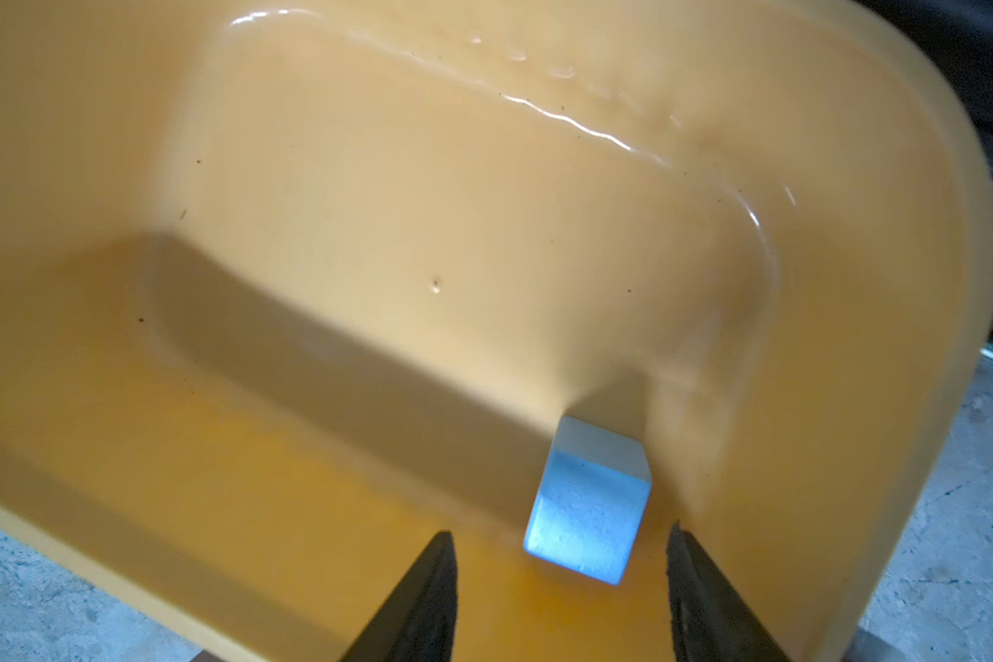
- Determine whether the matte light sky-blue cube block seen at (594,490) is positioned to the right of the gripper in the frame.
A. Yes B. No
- A.
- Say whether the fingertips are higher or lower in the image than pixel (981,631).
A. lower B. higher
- B.
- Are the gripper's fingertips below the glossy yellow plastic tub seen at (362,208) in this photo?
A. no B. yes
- B.
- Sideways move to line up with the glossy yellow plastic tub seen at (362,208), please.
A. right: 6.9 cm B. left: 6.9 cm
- B.
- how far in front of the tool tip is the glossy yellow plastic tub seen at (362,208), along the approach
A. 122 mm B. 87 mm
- B.
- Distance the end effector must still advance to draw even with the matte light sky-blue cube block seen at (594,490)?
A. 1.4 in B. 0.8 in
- B.
